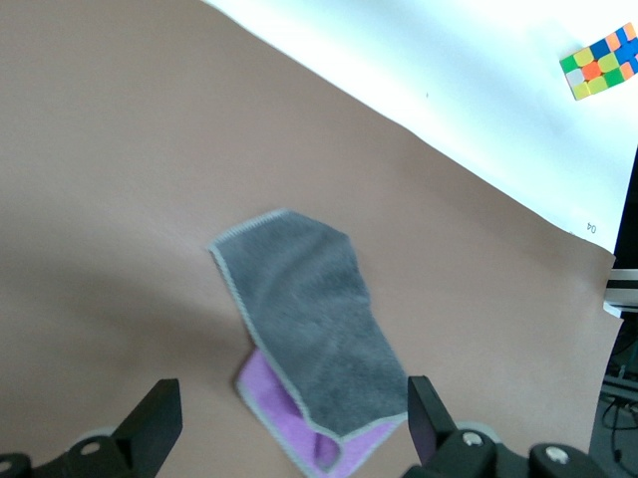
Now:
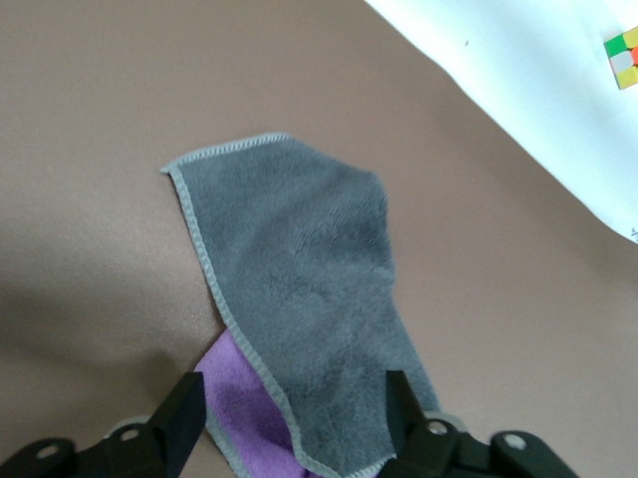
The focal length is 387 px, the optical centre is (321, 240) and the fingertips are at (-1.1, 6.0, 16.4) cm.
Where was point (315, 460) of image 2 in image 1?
[320, 426]
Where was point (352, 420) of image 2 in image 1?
[347, 398]
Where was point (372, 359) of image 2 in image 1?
[356, 358]
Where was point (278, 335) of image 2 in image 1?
[290, 350]
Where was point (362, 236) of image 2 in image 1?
[342, 280]
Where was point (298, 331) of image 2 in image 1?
[303, 347]
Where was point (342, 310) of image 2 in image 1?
[330, 332]
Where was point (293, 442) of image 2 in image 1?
[304, 416]
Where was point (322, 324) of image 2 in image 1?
[318, 341]
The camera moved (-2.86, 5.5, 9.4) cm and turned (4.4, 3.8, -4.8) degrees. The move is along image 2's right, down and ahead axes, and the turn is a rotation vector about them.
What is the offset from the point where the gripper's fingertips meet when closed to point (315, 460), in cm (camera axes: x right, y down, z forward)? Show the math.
In image 1: (320, 426)
Lens distortion: small
Corrected for the turn = (320, 426) rotated by (-4.4, -3.8, 4.8) degrees = (276, 463)
Disparity in x = 276 - 315 = -39 px
Pixels from centre = 276 - 321 = -45 px
Depth = (focal length * move right - pixels from centre * move ahead) / disparity = (387 * (-2.86) - (-45) * 9.4) / (-39) = (-1106.82 - (-423)) / (-39) = -683.82 / (-39) = 17.5 cm
Right of the camera = (x - centre x) * depth / focal length = (315 - 321) * 17.5 / 387 = -0.3 cm
Down from the camera = (y - centre y) * depth / focal length = (460 - 240) * 17.5 / 387 = 9.9 cm
From the fingertips = (right, down, depth) - fingertips = (-0.3, 9.9, 17.5) - (-1.1, 6.0, 16.4) = (0.8, 3.9, 1.1) cm
Would the fingertips close on that exact spot? no
